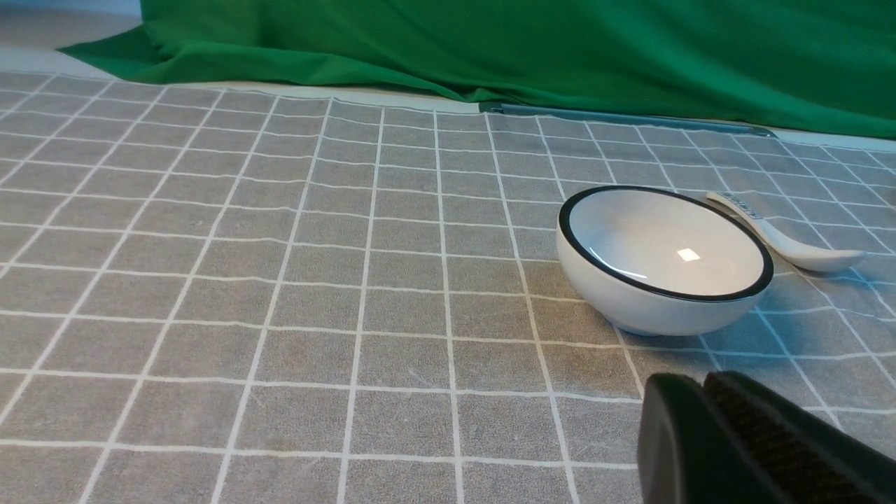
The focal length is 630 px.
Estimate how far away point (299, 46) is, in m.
0.597
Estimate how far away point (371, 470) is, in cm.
26.4
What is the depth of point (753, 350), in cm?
35.9
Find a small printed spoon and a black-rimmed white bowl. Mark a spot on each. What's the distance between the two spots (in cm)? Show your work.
Small printed spoon: pixel (791, 241), depth ≈ 44.9 cm
Black-rimmed white bowl: pixel (665, 260), depth ≈ 37.5 cm
Gap in the image plane ≈ 11.5 cm
Depth gap = 44.9 − 37.5 = 7.4 cm
Distance = √(gap in the image plane² + depth gap²) = √(11.5² + 7.4²) = 13.7 cm
